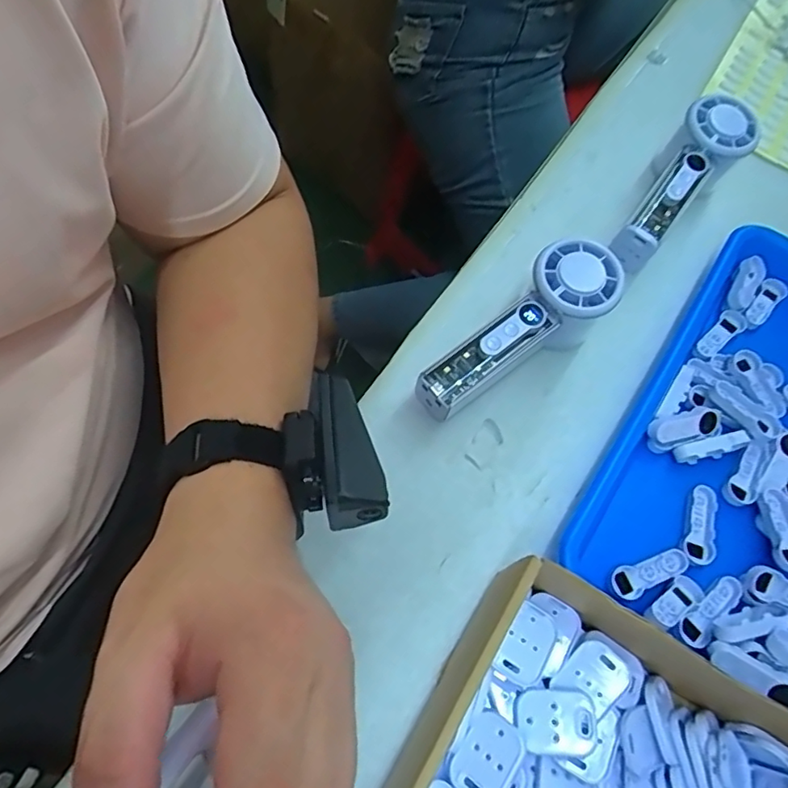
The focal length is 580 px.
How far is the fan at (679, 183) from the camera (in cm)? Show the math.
Edge pixels: (746, 104), (609, 247)
Physical span: about 15.0 cm
Span in the image = sqrt((746 - 609)^2 + (247 - 104)^2) = 198 px
Depth = focal length * physical span / span in the image = 580 * 15.0 / 198 = 43.9 cm
